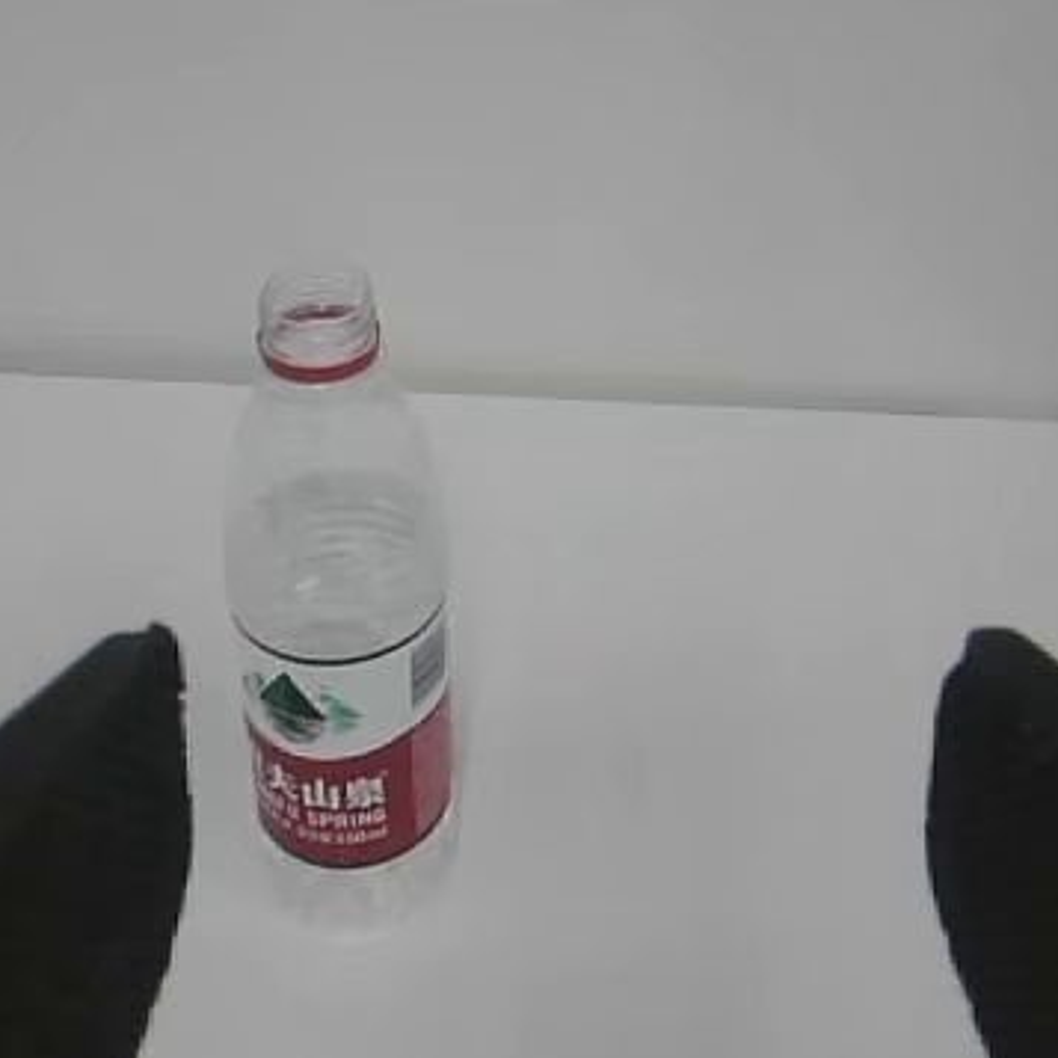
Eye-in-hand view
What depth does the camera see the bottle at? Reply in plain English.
I'd say 39.4 centimetres.

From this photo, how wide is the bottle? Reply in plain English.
Probably around 5.9 centimetres.

